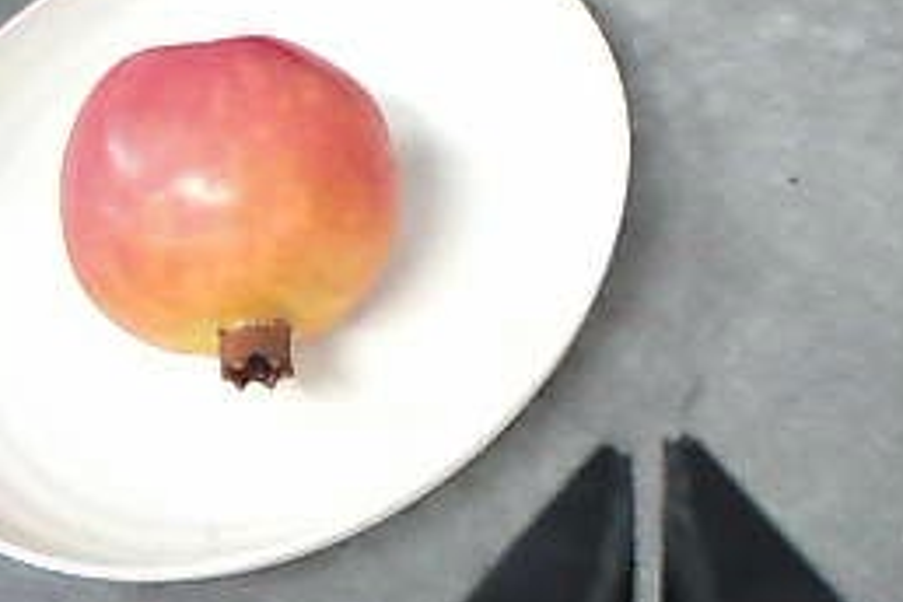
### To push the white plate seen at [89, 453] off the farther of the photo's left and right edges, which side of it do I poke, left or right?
Left

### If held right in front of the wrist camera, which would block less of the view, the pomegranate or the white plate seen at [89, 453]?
The pomegranate

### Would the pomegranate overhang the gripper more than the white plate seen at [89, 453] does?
No

